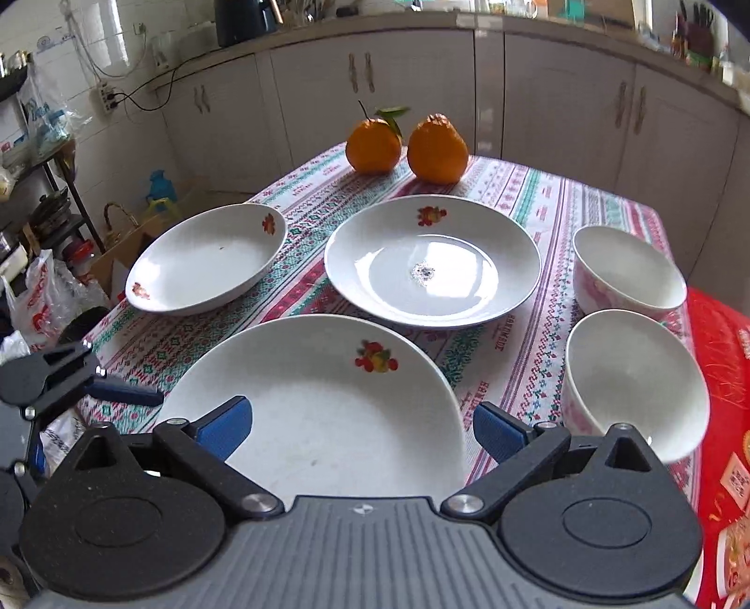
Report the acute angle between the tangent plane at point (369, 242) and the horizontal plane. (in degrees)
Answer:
roughly 41°
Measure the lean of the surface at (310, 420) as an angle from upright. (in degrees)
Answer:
roughly 89°
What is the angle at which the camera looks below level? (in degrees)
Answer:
roughly 44°
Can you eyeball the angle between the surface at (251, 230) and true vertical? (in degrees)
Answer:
roughly 48°
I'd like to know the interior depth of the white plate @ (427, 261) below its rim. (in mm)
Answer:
roughly 30 mm
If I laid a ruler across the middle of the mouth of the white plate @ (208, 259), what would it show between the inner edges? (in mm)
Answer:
roughly 170 mm
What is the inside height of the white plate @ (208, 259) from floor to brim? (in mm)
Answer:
roughly 28 mm
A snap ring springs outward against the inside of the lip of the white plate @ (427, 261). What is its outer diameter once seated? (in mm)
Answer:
roughly 172 mm
